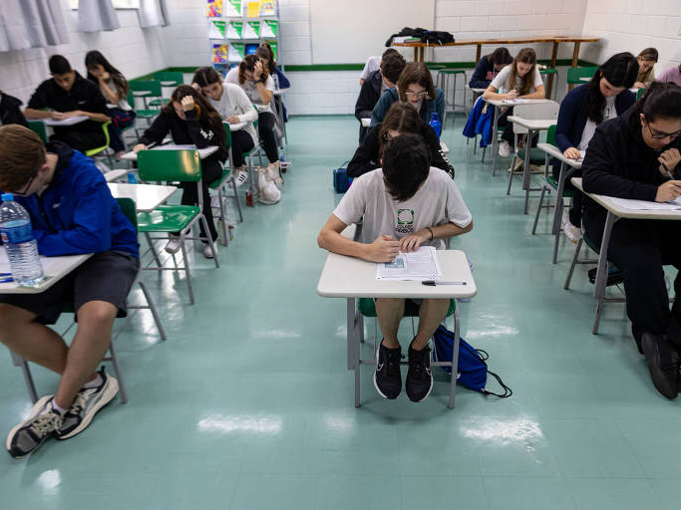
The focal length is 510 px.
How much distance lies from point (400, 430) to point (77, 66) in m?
5.68

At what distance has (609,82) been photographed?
3015 mm

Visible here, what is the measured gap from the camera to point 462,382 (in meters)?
2.24

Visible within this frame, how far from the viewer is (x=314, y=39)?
7907mm

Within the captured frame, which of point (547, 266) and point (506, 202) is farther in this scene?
point (506, 202)

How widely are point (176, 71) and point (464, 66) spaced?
461 cm

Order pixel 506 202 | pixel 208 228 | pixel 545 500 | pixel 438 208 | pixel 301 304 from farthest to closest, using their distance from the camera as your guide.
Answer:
pixel 506 202 → pixel 208 228 → pixel 301 304 → pixel 438 208 → pixel 545 500

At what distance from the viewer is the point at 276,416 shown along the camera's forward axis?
2.11 m

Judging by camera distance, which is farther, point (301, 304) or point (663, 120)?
point (301, 304)

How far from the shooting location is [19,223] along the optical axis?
1.80 metres

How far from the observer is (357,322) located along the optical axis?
6.79 feet

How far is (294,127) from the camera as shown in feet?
25.6

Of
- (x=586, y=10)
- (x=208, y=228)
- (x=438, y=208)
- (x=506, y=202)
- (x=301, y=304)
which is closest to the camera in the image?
(x=438, y=208)

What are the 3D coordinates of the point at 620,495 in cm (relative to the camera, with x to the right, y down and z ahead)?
(95, 81, 170)

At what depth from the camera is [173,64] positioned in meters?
8.19

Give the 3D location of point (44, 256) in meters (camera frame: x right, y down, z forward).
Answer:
(-1.12, 0.01, 1.94)

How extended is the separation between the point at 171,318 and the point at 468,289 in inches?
72.6

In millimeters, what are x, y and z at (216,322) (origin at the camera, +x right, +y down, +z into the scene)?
(-683, 372, 2828)

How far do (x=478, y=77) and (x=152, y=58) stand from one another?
15.6 ft

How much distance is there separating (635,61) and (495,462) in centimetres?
242

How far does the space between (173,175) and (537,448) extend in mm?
2495

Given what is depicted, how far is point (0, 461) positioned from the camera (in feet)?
6.35

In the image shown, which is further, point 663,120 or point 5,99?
point 5,99
